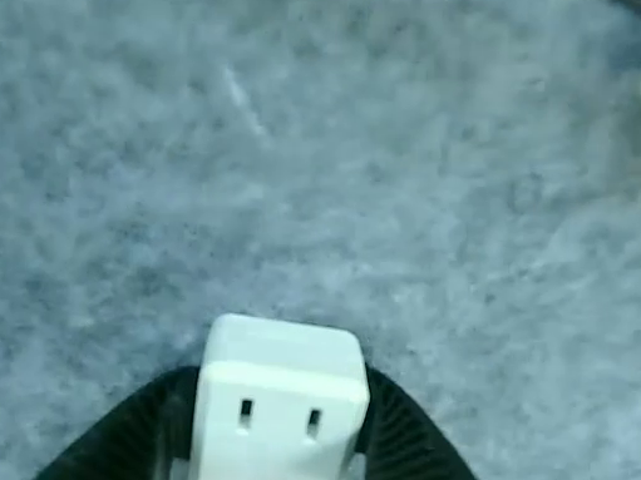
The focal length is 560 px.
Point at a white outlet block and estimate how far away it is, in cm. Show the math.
Pixel: (281, 389)
Edge pixels: (193, 432), (351, 454)
Span in pixels = sqrt((351 - 193)^2 + (454 - 432)^2) = 160 px
Real span ≈ 2.9 cm
Depth = focal length * real span / span in pixels = 560 * 2.9 / 160 = 10.2 cm
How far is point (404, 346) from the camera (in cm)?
11.4
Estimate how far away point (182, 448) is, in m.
0.11
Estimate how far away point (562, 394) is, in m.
0.12
